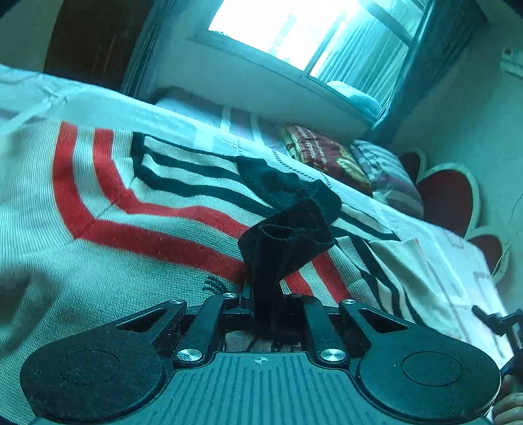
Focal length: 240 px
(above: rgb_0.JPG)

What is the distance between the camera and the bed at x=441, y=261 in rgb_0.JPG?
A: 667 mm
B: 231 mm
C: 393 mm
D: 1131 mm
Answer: C
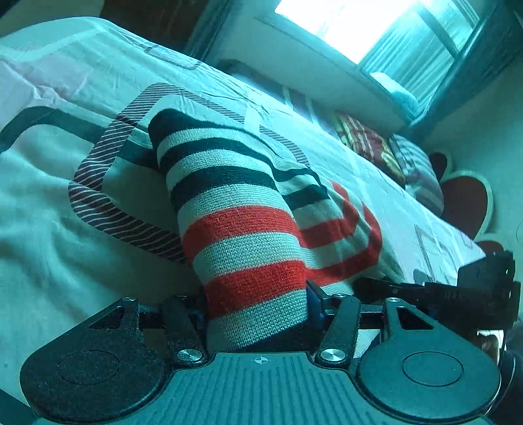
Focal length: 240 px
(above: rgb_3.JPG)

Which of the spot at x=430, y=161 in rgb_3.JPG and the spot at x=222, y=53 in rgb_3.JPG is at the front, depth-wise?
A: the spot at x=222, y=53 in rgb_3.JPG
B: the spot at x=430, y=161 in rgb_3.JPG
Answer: A
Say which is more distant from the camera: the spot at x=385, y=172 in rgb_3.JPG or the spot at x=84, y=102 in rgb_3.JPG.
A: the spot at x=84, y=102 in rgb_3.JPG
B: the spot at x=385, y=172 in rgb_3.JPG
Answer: B
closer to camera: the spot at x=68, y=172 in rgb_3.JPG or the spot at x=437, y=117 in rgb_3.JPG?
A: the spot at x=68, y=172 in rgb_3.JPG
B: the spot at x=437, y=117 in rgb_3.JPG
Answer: A
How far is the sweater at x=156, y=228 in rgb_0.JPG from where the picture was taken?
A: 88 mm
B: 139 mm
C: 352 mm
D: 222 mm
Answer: B
